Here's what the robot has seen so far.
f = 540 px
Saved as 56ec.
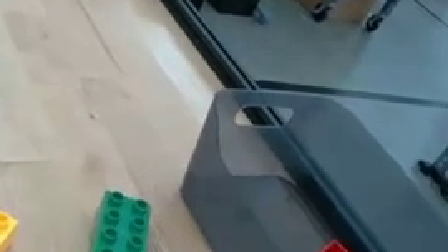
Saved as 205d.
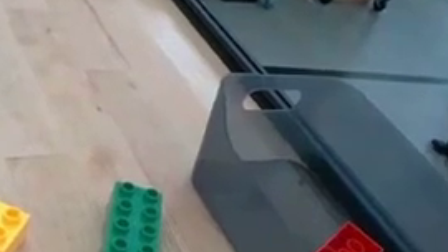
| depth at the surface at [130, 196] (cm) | 33 |
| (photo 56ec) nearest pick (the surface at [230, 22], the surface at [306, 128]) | surface at [306, 128] |
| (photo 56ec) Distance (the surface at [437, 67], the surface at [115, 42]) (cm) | 380 |
